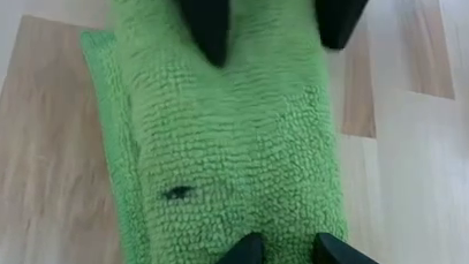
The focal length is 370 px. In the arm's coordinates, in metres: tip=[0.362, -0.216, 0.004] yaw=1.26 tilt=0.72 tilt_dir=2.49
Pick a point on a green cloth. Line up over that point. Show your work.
Green cloth: at (221, 132)
Where the gripper would land: (284, 251)
Error right in the picture ≈ -0.020 m
Error up in the picture ≈ 0.036 m
Picture right, in the arm's axes = (cos(yaw), sin(yaw)) = (cos(1.26), sin(1.26)) = (0.306, 0.952)
Picture up, in the arm's axes = (-sin(yaw), cos(yaw)) = (-0.952, 0.306)
Move = error right × picture right + error up × picture up = -0.020 × (0.306, 0.952) + 0.036 × (-0.952, 0.306) = (-0.040, -0.008) m
Target = tip + move = (0.362, -0.216) + (-0.040, -0.008) = (0.322, -0.224) m
Length of the move = √((-0.040)² + (-0.008)²) = 0.041 m
Lined up before the move (within 0.02 m)? 0.041 ≥ 0.02, so no
